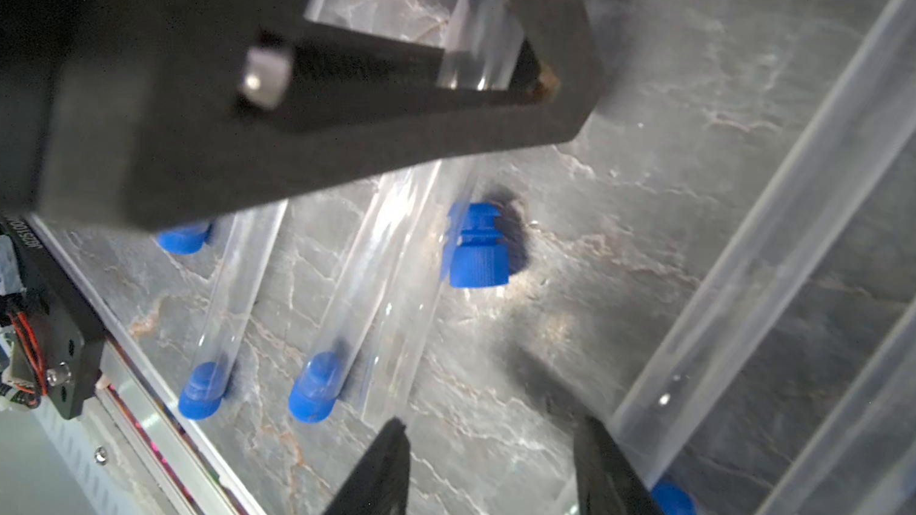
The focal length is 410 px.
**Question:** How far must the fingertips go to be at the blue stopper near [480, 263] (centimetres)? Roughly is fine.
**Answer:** 4 centimetres

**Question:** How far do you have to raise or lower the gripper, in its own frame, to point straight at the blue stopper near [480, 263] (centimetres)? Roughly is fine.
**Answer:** up: 3 centimetres

